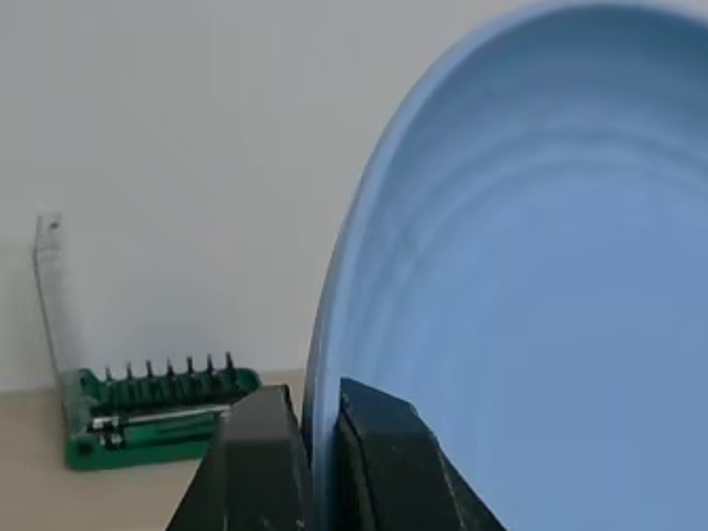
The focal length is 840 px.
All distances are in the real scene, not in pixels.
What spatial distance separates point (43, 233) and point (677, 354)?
0.522 metres

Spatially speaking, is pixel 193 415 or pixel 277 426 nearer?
pixel 277 426

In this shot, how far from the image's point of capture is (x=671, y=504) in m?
0.144

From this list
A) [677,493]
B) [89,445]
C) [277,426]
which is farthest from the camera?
[89,445]

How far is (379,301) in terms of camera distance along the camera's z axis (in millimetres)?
123

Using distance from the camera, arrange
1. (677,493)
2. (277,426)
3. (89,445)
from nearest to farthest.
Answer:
(277,426) → (677,493) → (89,445)

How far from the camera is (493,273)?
143 millimetres

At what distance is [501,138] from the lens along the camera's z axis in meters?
0.151

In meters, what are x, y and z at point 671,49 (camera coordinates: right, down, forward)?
(0.060, -0.041, 0.176)

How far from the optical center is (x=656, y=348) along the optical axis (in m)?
0.159

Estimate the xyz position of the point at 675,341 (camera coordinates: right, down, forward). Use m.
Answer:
(0.058, 0.014, 0.163)

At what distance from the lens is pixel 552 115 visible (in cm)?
16.0

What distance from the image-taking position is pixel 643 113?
0.176 m

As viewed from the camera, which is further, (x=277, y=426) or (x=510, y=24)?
(x=510, y=24)

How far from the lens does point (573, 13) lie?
0.157 metres

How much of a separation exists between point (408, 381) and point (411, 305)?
0.039ft

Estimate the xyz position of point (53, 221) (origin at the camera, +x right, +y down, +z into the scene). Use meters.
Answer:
(-0.220, -0.033, 0.604)

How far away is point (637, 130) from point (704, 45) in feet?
0.073

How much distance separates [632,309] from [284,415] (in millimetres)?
97

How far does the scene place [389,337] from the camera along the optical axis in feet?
0.404

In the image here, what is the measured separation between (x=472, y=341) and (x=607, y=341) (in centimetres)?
3.1

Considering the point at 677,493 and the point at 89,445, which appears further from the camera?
the point at 89,445

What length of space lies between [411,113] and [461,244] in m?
0.023
